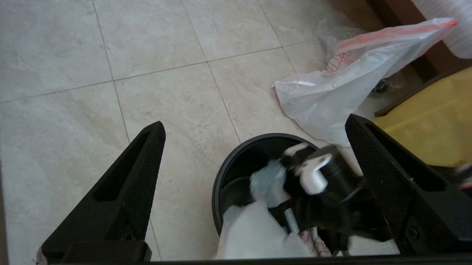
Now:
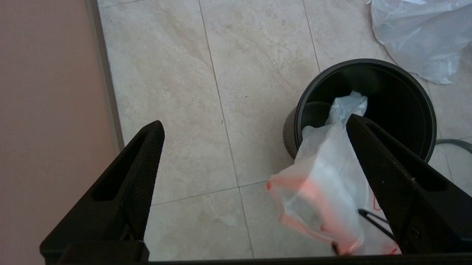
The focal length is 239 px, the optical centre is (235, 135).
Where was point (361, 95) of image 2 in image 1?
[277, 164]
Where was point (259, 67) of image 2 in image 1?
[182, 150]
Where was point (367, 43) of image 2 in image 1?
[279, 119]
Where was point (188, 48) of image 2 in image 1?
[103, 137]
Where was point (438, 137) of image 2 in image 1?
hidden
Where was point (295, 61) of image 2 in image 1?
[217, 140]
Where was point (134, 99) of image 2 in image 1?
[32, 201]
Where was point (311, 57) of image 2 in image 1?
[231, 135]
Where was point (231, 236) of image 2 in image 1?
out of view
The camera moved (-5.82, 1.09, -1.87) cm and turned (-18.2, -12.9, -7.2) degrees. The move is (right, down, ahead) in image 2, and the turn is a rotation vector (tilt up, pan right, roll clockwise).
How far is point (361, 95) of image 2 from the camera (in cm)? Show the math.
Match in image 1: (277, 164)
Lens distortion: small
Corrected for the turn = (277, 164) rotated by (18.2, 12.9, 7.2) degrees = (337, 96)
Parallax in x = 337 - 361 = -24 px
Pixels from centre = 337 - 235 = 102 px
Depth = (focal length * move right - pixels from centre * move ahead) / parallax = (239 * (-5.82) - 102 * (-1.87)) / (-24) = (-1390.98 - (-190.74)) / (-24) = -1200.24 / (-24) = 50.0 cm
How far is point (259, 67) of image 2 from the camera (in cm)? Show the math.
Match in image 1: (182, 150)
Lens distortion: small
Corrected for the turn = (182, 150) rotated by (18.2, 12.9, 7.2) degrees = (240, 70)
Parallax in x = 240 - 259 = -19 px
Pixels from centre = 240 - 235 = 5 px
Depth = (focal length * move right - pixels from centre * move ahead) / parallax = (239 * (-5.82) - 5 * (-1.87)) / (-19) = (-1390.98 - (-9.35)) / (-19) = -1381.63 / (-19) = 72.7 cm
